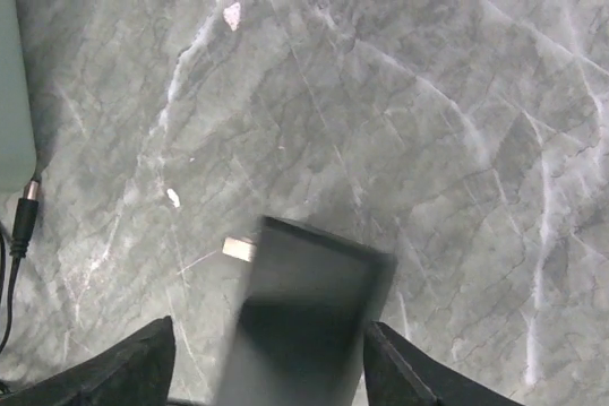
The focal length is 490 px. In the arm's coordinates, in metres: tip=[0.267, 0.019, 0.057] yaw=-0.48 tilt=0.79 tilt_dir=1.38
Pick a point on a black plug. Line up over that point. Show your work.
Black plug: at (27, 206)
Going straight down, the gripper lands at: (284, 320)
Gap right in the image ≈ -0.123 m
Gap up in the image ≈ 0.037 m
Image right, in the arm's axes = (cos(yaw), sin(yaw)) = (cos(-0.48), sin(-0.48)) = (0.887, -0.462)
Image up, in the arm's axes = (-sin(yaw), cos(yaw)) = (0.462, 0.887)
Move = gap right × image right + gap up × image up = -0.123 × (0.887, -0.462) + 0.037 × (0.462, 0.887) = (-0.092, 0.090) m
New position = tip + move = (0.267, 0.019) + (-0.092, 0.090) = (0.175, 0.109) m
Distance to move = √((-0.092)² + 0.090²) = 0.129 m
Lined up before the move (within 0.02 m)? 0.129 ≥ 0.02, so no
